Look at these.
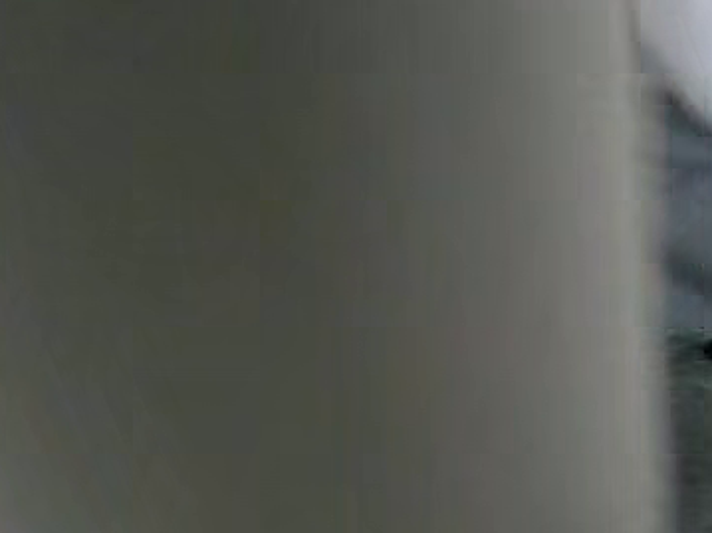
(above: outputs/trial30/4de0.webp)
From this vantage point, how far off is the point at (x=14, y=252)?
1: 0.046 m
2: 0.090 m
1
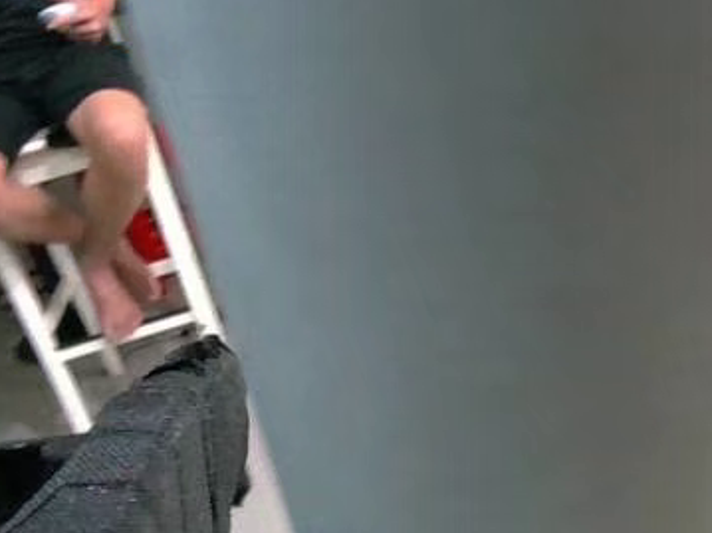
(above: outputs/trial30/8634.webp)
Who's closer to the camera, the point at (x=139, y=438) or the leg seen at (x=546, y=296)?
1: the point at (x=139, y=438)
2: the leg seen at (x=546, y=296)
2
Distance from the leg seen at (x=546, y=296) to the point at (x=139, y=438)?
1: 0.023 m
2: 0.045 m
2
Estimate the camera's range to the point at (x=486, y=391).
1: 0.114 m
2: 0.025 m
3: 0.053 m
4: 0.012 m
3
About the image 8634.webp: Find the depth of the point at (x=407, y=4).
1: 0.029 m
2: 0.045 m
2
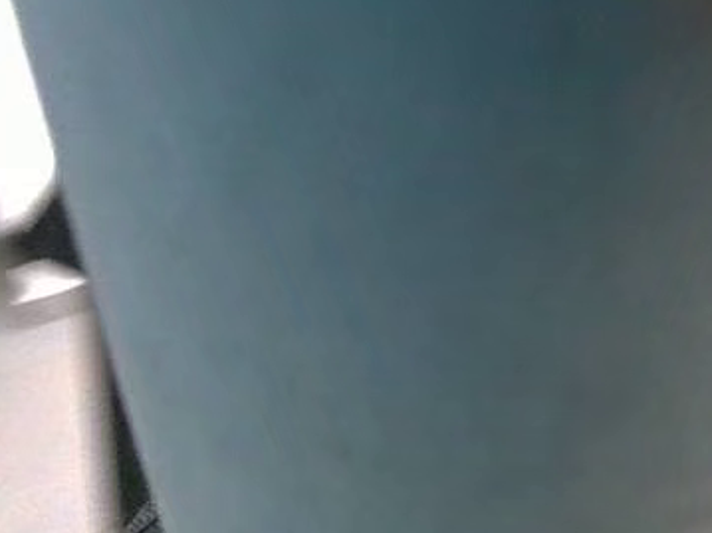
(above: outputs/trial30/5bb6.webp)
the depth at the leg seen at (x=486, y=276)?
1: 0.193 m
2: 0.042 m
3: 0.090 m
2
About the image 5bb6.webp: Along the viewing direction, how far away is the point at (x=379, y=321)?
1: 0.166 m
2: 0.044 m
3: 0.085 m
2
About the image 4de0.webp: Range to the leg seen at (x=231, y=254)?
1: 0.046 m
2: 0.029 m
1
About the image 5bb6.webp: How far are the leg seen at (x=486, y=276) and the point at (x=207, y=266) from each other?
0.016 m
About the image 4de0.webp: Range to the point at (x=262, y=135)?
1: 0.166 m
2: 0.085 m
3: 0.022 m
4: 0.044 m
4
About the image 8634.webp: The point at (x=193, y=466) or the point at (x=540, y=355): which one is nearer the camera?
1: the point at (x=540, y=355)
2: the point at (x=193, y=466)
1
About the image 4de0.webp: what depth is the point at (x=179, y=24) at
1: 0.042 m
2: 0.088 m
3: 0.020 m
1
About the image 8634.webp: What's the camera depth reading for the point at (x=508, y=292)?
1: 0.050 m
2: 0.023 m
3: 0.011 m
1
